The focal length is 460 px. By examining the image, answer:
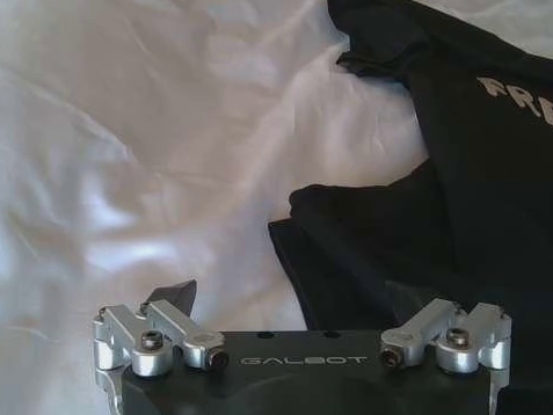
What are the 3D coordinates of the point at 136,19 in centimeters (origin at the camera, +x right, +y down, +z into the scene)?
(-10.9, -14.7, 34.7)

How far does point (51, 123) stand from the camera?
24.4 cm

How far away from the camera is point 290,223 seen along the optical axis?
0.276m

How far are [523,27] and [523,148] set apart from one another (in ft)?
1.513

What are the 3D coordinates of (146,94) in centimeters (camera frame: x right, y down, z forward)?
(-8.9, -7.7, 30.7)

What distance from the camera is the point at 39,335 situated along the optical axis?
0.635 feet

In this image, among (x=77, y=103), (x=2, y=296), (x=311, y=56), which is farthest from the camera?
(x=311, y=56)

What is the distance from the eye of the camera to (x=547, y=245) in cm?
31.3

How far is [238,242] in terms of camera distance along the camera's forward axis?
26.0 cm

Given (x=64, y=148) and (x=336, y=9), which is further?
(x=336, y=9)

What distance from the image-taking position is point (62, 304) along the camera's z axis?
0.206 m

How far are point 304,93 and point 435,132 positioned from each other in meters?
0.112

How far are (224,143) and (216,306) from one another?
0.131 metres

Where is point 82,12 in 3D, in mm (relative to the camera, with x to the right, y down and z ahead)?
(-138, -139, 315)

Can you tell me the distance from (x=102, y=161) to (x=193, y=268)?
0.263 feet

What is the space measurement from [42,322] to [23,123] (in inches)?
4.16

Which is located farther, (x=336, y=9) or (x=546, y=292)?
(x=336, y=9)

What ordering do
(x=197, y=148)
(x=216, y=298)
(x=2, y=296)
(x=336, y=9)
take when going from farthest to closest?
(x=336, y=9) → (x=197, y=148) → (x=216, y=298) → (x=2, y=296)

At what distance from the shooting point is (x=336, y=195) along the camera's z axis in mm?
280

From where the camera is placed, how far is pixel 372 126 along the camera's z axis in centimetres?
37.5

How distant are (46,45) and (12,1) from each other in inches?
2.36

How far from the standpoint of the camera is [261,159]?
1.039 feet

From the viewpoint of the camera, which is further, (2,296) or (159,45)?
(159,45)
